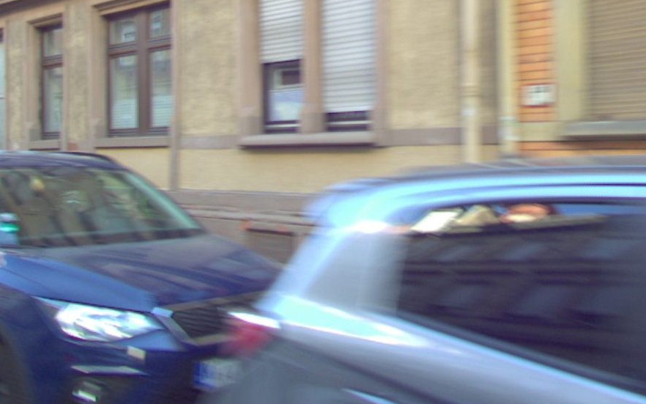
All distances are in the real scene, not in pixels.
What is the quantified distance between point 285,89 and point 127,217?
4347mm

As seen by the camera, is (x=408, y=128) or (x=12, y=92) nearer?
(x=408, y=128)

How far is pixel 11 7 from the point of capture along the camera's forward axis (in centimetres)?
1215

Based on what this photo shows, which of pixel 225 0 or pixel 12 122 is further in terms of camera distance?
pixel 12 122

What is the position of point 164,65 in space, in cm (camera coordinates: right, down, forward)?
(-231, -195, 1060)

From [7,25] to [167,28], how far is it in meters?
3.75

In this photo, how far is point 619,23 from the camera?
581 cm

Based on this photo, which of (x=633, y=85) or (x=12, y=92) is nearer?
(x=633, y=85)

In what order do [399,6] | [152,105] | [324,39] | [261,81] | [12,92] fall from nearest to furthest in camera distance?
[399,6] → [324,39] → [261,81] → [152,105] → [12,92]

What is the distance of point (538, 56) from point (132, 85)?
22.6 ft

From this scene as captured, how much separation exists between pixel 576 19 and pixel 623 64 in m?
0.51

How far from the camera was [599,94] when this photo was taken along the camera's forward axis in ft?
19.4

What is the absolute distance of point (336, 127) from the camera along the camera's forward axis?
26.2ft

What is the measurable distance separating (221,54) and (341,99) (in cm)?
190

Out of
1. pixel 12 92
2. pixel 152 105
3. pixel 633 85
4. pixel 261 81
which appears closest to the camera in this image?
pixel 633 85

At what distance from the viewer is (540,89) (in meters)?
6.10

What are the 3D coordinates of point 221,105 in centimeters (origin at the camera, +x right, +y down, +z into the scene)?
(-123, -115, 884)

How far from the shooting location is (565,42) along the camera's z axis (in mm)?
5889

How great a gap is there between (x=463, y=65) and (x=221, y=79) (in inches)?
133

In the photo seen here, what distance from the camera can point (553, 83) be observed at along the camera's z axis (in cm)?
603

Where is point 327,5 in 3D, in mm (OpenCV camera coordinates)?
(55, -2078, 7811)

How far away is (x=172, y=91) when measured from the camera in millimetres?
9373

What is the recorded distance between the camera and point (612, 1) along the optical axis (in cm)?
580
